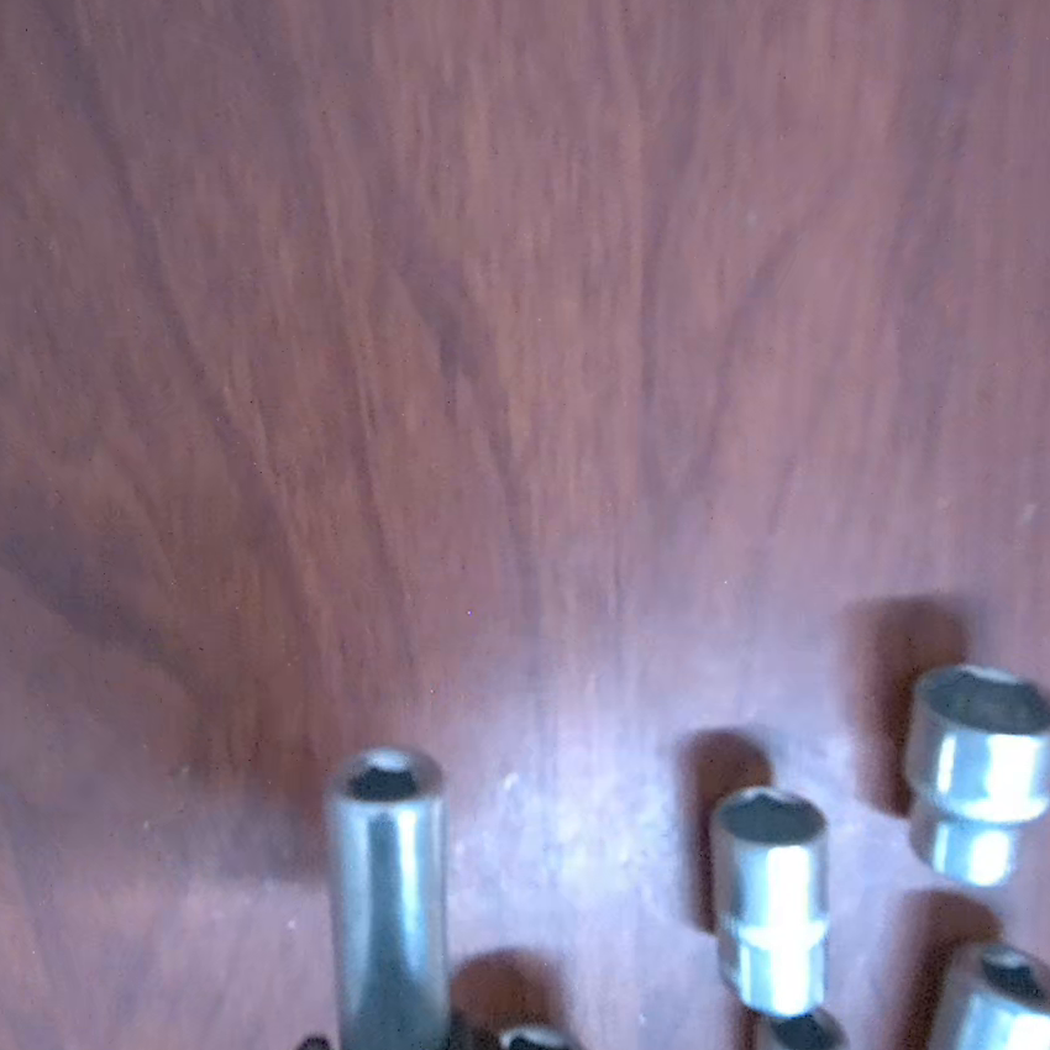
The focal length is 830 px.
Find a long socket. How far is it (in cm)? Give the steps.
Pixel: (390, 783)
Endpoints: (338, 980), (448, 975)
Apparent size = sqrt((448 - 338)**2 + (980 - 975)**2) = 110 px
Real size ~ 1.1 cm
Depth = focal length * real size / apparent size = 830 * 1.1 / 110 = 8.3 cm
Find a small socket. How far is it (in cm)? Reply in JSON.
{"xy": [761, 824], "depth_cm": 11.0}
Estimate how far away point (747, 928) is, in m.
0.110
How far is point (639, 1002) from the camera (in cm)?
12.6
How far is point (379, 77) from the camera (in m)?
0.090
